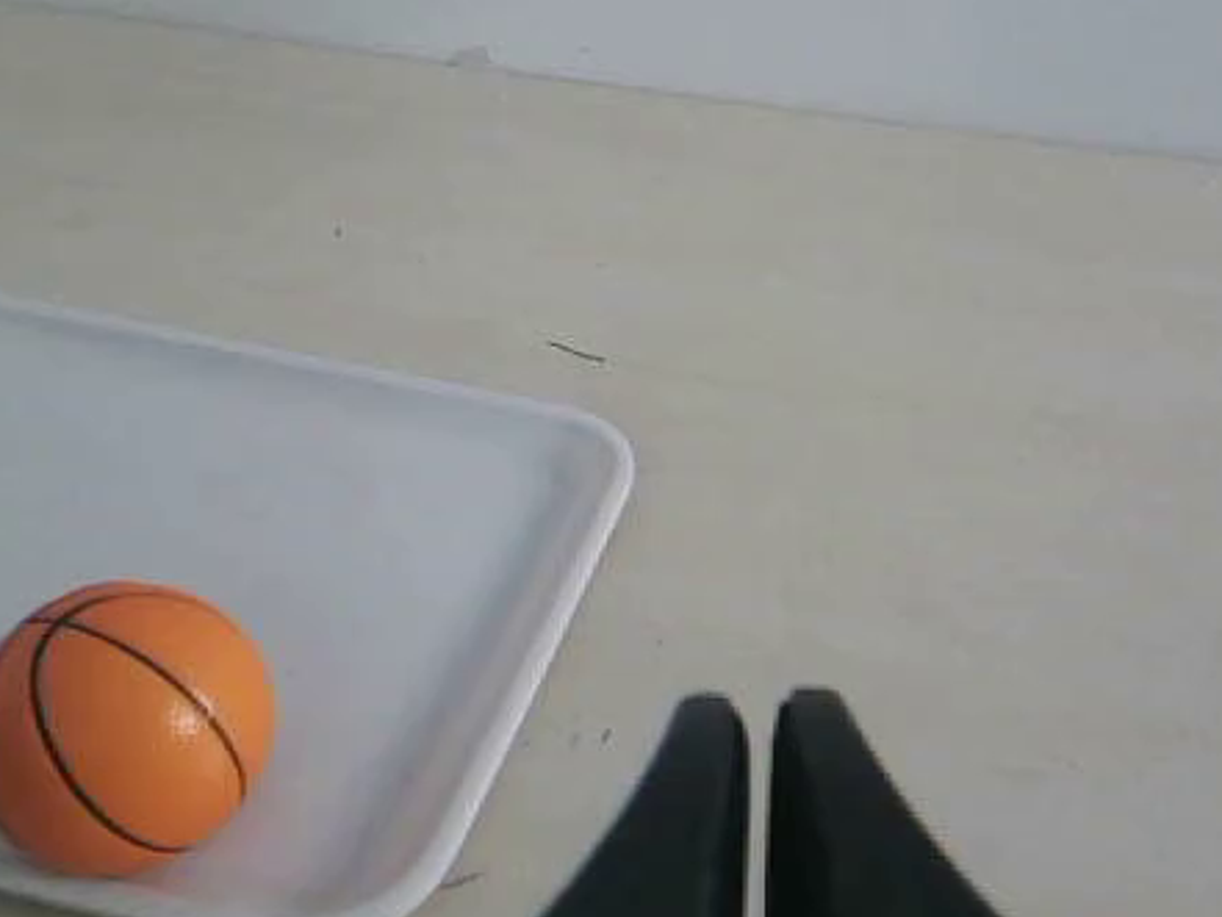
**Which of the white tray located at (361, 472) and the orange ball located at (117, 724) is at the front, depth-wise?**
The orange ball is nearer.

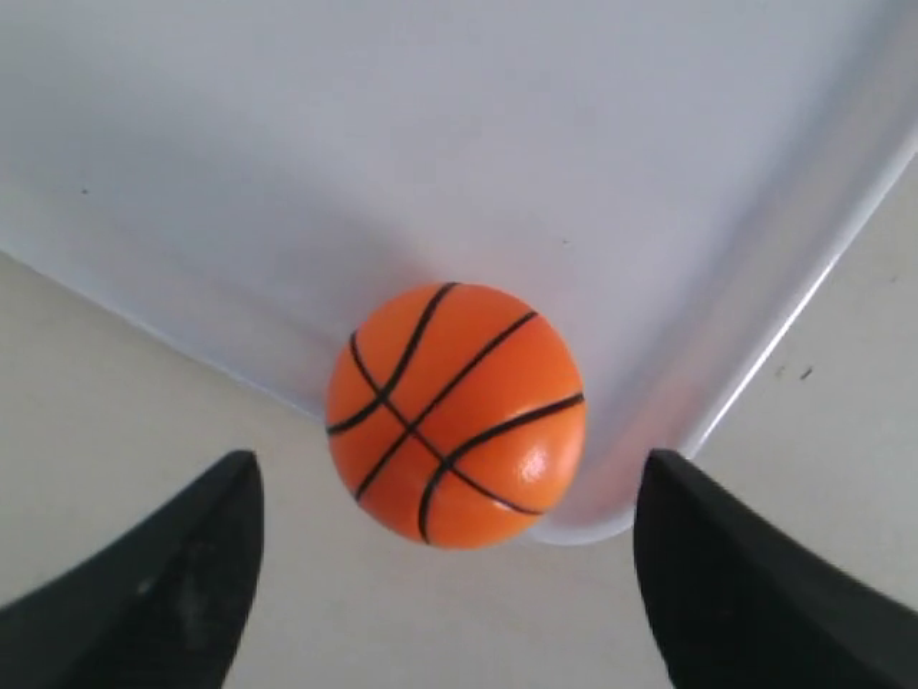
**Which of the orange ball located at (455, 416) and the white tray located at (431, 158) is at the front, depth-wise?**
The orange ball is nearer.

